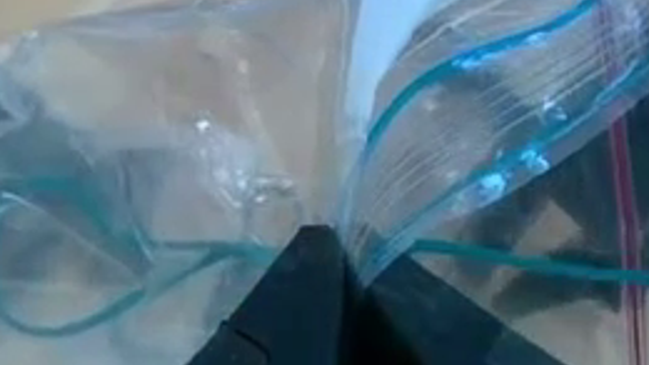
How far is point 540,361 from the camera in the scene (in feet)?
0.232

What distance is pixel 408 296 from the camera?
0.083m

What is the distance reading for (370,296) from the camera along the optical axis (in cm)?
8.5

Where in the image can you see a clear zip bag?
(507, 171)

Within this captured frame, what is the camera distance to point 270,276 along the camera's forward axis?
0.289 feet
